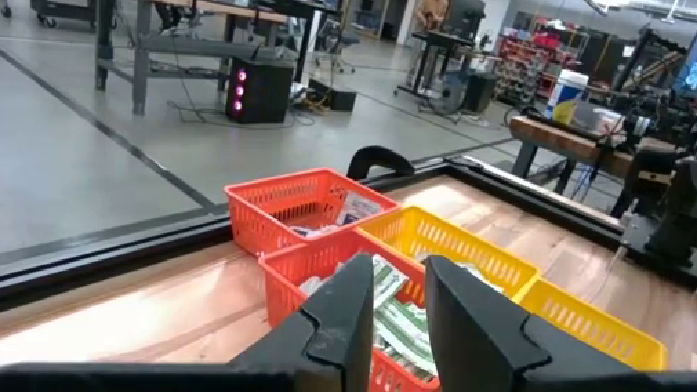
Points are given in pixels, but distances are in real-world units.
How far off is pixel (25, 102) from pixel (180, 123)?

Around 0.85m.

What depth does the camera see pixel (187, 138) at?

The depth is 2.67m.

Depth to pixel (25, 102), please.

The depth is 2.66m.

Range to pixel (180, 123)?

About 2.89m from the camera.

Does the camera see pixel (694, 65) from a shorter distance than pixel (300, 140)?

yes

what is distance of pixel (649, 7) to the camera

Around 3.51m.

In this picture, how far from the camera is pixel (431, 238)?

Estimated at 0.49m.

